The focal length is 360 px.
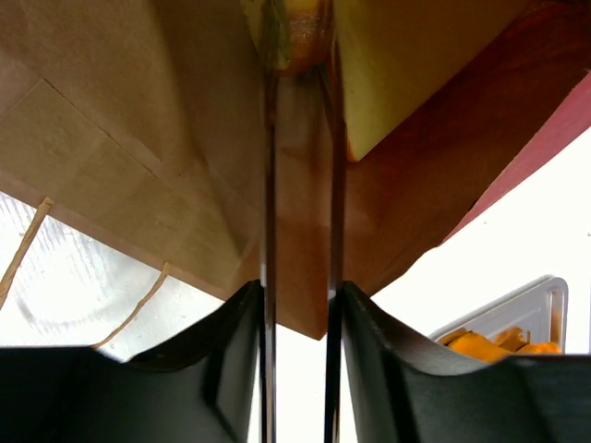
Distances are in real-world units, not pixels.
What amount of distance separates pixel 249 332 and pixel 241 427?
26 mm

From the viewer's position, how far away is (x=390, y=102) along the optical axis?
0.685 feet

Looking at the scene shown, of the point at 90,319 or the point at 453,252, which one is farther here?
the point at 453,252

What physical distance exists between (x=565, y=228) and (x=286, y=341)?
15.57 inches

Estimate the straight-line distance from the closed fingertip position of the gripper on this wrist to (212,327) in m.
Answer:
0.061

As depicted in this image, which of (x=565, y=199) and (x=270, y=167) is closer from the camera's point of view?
(x=270, y=167)

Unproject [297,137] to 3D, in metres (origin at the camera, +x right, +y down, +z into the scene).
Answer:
(-0.003, -0.060, 0.245)

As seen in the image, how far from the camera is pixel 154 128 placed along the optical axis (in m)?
0.197

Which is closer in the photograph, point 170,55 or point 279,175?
point 170,55

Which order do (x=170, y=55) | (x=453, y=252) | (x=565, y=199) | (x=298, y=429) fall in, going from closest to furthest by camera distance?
1. (x=170, y=55)
2. (x=298, y=429)
3. (x=453, y=252)
4. (x=565, y=199)

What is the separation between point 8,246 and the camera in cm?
20.7

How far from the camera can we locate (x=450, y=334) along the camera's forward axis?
392 mm

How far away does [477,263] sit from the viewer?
1.297 feet

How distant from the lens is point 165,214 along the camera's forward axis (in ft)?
0.684

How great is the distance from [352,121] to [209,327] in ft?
0.519

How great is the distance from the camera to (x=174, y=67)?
0.200 meters

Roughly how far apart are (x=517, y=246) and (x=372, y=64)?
33.0 centimetres

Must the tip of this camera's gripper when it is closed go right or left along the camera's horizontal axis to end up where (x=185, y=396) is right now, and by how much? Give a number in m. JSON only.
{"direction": "left", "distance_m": 0.017}

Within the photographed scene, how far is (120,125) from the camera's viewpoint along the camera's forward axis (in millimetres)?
183

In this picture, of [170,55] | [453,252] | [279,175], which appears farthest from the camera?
[453,252]

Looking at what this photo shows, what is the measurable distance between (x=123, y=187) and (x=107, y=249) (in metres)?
0.064

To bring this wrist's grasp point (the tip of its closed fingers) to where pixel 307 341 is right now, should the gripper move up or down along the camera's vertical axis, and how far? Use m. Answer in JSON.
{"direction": "down", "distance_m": 0.080}

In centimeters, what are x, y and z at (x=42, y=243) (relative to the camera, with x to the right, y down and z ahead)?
(-15.6, 0.9, 21.4)

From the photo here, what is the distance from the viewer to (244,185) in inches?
9.47

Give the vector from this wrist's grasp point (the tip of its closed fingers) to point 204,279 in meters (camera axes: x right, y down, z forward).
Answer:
(-0.058, 0.013, 0.070)

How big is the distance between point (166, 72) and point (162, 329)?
17.0cm

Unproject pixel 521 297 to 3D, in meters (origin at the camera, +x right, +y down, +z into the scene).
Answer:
(0.267, 0.086, 0.441)
